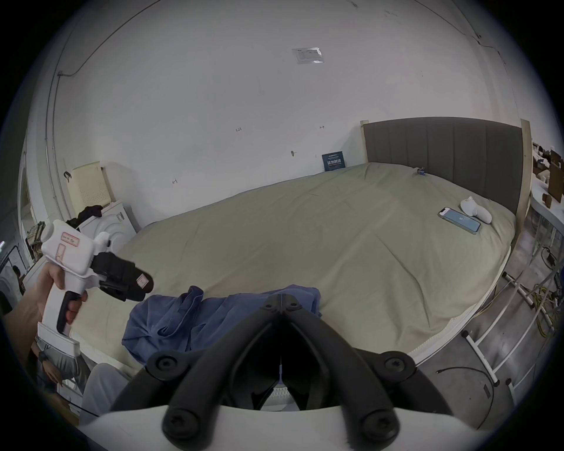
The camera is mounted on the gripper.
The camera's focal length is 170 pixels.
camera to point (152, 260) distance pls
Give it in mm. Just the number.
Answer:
554
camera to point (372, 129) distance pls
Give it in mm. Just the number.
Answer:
923
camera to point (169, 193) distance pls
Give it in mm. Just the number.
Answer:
1198
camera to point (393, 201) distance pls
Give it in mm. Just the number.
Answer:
482
